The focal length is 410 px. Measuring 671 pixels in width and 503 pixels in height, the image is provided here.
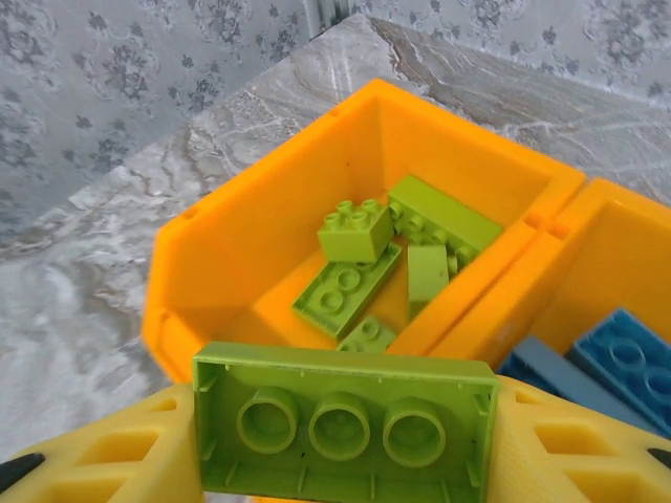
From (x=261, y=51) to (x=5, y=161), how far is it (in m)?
0.28

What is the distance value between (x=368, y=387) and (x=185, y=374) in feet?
0.41

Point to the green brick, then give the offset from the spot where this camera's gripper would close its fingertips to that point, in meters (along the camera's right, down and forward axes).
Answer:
(346, 435), offset (0.001, 0.003, -0.008)

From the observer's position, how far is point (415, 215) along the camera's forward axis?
22.4cm

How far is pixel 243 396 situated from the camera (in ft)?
0.28

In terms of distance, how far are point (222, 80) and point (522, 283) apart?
41.3 cm

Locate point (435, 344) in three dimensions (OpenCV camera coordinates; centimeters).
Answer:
(3.2, 3.0, 13.3)

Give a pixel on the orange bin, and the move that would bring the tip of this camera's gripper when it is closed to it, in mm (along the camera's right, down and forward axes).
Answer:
(241, 199), offset (-46, -60, 99)

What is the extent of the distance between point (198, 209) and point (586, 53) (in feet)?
1.07

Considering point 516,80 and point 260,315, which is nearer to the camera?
point 260,315

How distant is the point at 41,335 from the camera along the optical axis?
253mm

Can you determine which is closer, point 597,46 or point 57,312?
point 57,312

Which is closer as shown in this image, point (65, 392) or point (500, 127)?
point (65, 392)

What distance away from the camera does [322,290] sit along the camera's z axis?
229mm

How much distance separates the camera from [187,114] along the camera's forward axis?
1.444 ft

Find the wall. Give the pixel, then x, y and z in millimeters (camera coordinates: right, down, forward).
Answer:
[105,62], at (-205, -168, 358)

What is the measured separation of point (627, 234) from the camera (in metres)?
0.16

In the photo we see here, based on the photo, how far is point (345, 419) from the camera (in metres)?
0.09

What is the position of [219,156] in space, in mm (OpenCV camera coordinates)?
(-94, -77, 328)

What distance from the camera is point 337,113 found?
0.21m
